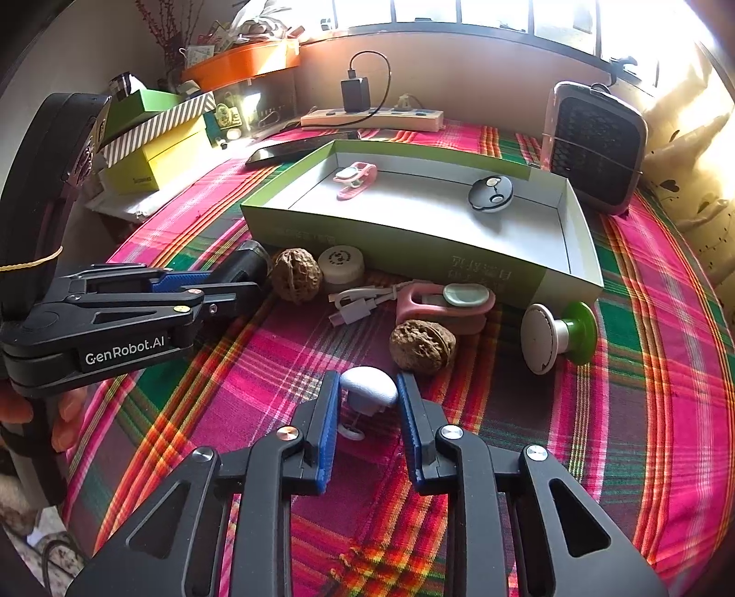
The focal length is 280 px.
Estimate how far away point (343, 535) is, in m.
0.087
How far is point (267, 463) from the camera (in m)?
0.064
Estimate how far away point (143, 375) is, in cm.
14.1
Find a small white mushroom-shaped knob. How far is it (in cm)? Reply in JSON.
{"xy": [369, 389], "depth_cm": 10.7}
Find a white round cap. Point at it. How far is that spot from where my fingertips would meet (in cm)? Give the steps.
Where the fingertips would meet: pixel (367, 386), depth ≈ 12.9 cm
White round cap: pixel (342, 269), depth ≈ 15.5 cm
Ahead = object depth - fingertip depth = 15.5 - 12.9 = 2.6 cm
Right of the fingertips ≈ -1.3 cm
Down from the fingertips ≈ -5.8 cm
Straight-line distance = √(ahead² + right² + down²) = √(2.6² + (-1.3)² + (-5.8)²) = 6.5 cm
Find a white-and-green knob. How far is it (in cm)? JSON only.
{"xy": [558, 333], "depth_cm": 10.9}
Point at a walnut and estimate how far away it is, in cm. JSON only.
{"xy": [423, 347], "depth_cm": 11.5}
